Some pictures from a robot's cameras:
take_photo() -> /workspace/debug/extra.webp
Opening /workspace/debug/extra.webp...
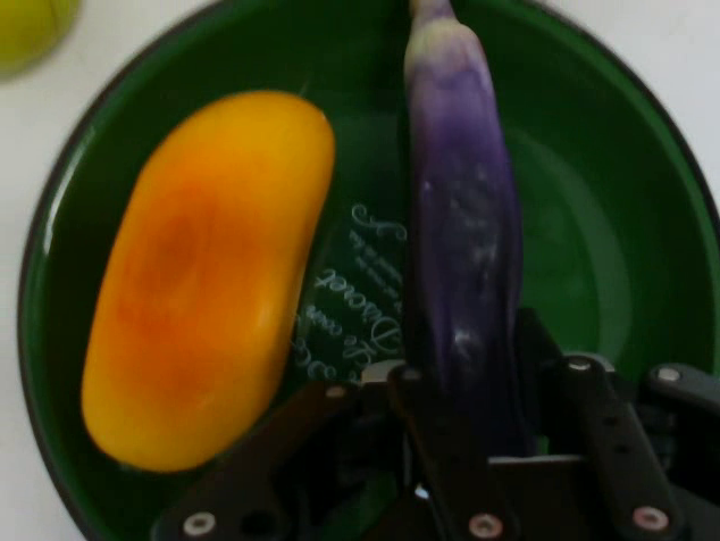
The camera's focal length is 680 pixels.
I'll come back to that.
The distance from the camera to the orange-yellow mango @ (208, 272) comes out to 20 cm.
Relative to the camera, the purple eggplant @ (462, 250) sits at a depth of 17 cm.
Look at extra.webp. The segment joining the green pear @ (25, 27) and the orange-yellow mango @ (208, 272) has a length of 11 cm.
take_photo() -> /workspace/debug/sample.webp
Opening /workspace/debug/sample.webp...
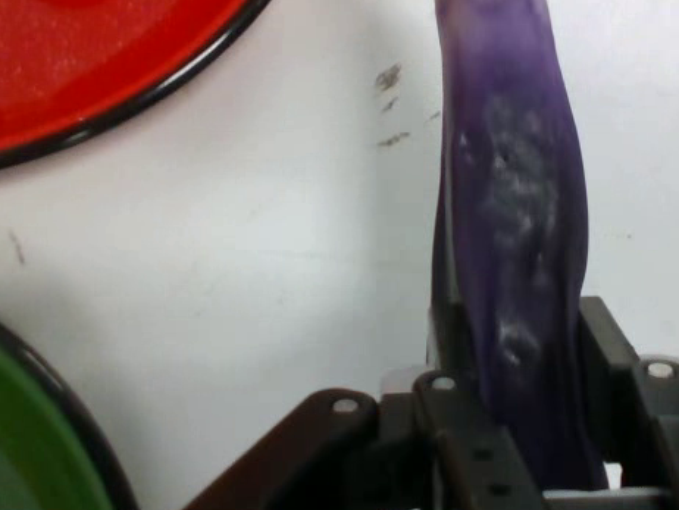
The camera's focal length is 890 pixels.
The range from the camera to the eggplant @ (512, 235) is 17 cm.
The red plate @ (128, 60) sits 26 cm from the camera.
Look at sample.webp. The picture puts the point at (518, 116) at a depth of 17 cm.
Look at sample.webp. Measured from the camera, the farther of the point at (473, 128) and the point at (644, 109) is the point at (644, 109).
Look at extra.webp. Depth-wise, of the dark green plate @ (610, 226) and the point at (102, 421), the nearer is the point at (102, 421).
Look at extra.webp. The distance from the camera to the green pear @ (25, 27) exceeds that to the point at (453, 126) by 5 cm.
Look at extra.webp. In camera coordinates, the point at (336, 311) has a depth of 24 cm.
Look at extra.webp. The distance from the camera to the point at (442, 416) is 12 cm.
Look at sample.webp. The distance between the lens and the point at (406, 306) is 26 cm.
